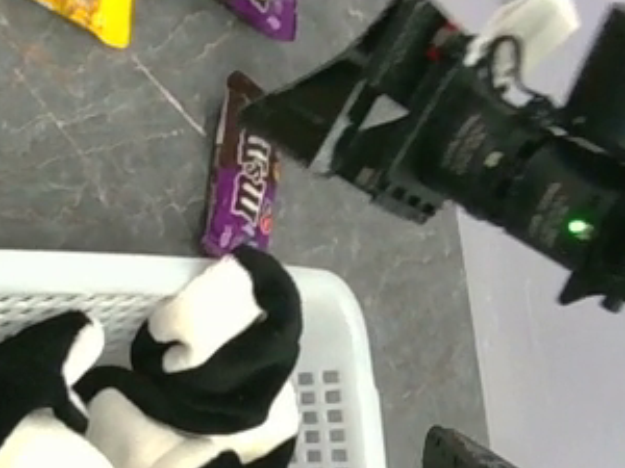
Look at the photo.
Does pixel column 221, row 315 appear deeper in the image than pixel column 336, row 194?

no

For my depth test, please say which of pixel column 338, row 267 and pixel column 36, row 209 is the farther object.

pixel column 338, row 267

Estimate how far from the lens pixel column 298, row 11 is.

0.677 m

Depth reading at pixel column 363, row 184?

0.488 m

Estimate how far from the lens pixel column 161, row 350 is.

0.395 m

